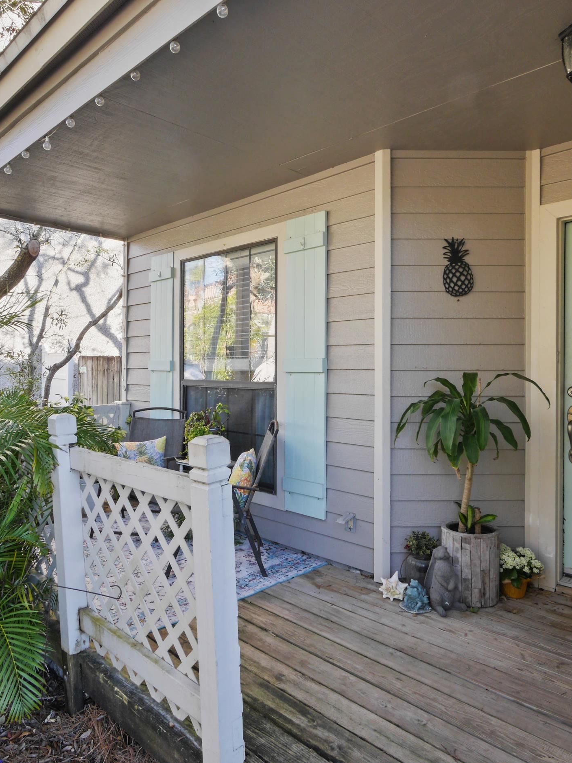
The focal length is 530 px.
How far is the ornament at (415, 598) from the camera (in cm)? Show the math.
Opposite edges: (415, 579), (415, 613)
True span ~ 18.0 cm
Span in pixels = 613 - 579 = 34 px
Distance from the camera = focal length * true span / span in pixels = 530 * 18.0 / 34 = 280.6 cm
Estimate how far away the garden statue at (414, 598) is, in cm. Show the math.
Opposite edges: (415, 579), (415, 613)
True span ~ 17.9 cm
Span in pixels = 613 - 579 = 34 px
Distance from the camera = focal length * true span / span in pixels = 530 * 17.9 / 34 = 279.0 cm
